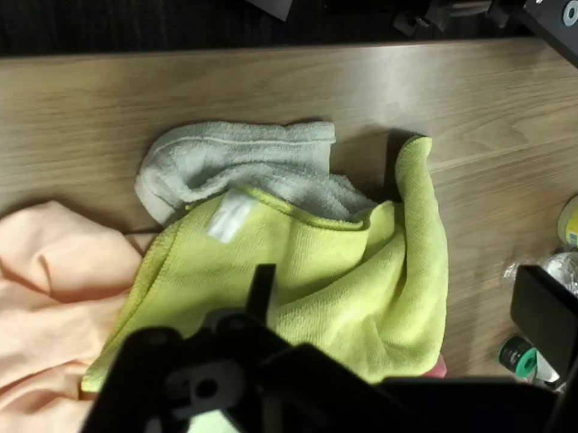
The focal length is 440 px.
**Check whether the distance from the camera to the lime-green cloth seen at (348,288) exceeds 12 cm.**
Yes.

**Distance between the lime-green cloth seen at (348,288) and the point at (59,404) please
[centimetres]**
18.3 cm.

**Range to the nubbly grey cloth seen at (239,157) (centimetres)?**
30.0 cm.

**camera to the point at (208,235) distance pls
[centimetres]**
28.4 cm.

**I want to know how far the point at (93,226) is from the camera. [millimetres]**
274 mm.

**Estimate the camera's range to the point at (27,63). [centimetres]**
24.7 cm.

